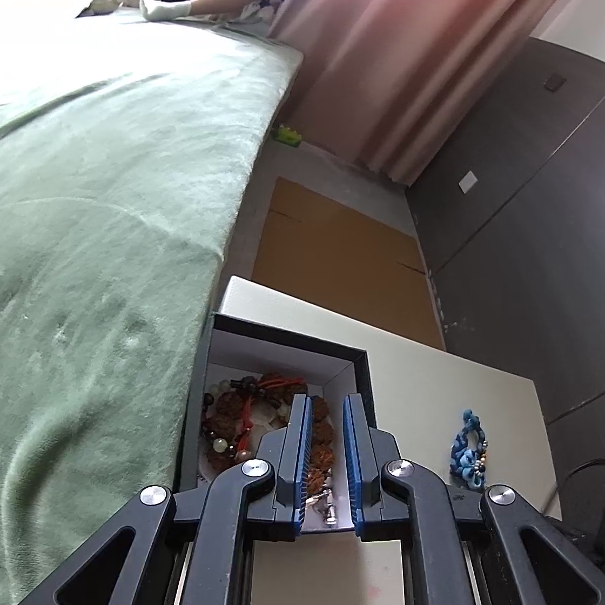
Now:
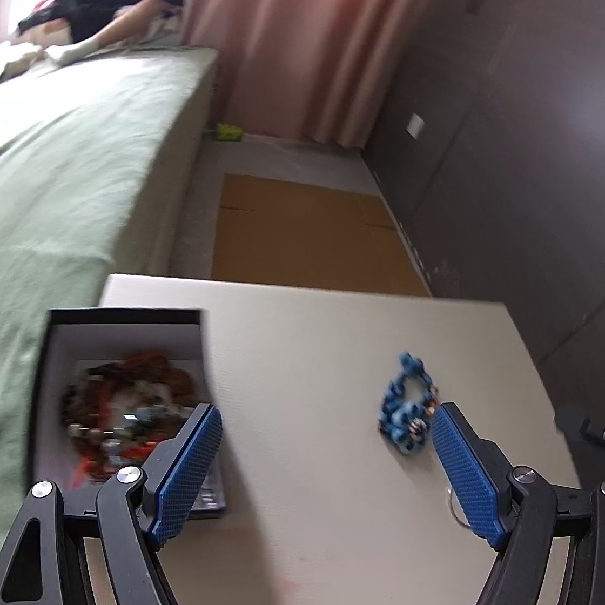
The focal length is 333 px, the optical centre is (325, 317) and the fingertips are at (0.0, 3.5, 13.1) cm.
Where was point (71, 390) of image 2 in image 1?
[207, 398]
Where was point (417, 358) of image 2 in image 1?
[476, 416]
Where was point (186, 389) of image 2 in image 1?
[321, 416]
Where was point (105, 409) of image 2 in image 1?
[247, 425]
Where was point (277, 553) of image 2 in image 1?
[368, 563]
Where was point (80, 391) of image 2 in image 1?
[215, 400]
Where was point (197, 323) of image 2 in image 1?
[353, 361]
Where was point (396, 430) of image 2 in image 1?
[465, 469]
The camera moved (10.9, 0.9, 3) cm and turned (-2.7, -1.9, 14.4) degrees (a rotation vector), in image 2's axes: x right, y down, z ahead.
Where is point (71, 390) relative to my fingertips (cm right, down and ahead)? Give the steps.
Match in image 1: (207, 398)
Lens distortion: too large to triangulate
Depth by eye ≈ 16.4 cm
Right of the camera ≈ -16.3 cm
Down from the camera ≈ 4.7 cm
Offset = (right, down, depth) - fingertips = (-16.3, 4.7, 16.4) - (0.0, 3.5, 13.1) = (-16.3, 1.2, 3.3) cm
Between the fingers? no
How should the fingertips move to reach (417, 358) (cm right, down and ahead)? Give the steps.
Match in image 1: (476, 416)
Lens distortion: too large to triangulate
Depth by eye ≈ 28.2 cm
Right of the camera ≈ 8.1 cm
Down from the camera ≈ 3.6 cm
Offset = (right, down, depth) - fingertips = (8.1, 3.6, 28.2) - (0.0, 3.5, 13.1) = (8.1, 0.1, 15.1) cm
Between the fingers? no
